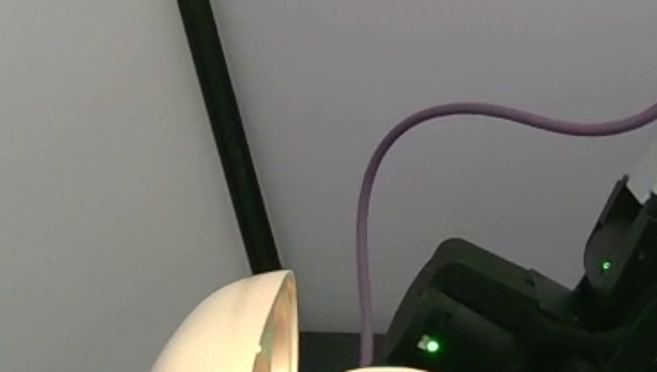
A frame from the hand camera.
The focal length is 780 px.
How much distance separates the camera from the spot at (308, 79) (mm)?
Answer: Close to 918mm.
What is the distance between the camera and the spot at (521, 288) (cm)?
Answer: Somewhere near 38cm.
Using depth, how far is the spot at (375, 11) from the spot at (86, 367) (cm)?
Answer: About 48cm.
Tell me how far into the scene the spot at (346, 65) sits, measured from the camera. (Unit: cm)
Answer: About 88cm.
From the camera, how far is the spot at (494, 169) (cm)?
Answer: 82cm or so.
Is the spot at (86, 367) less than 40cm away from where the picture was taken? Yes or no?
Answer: No.
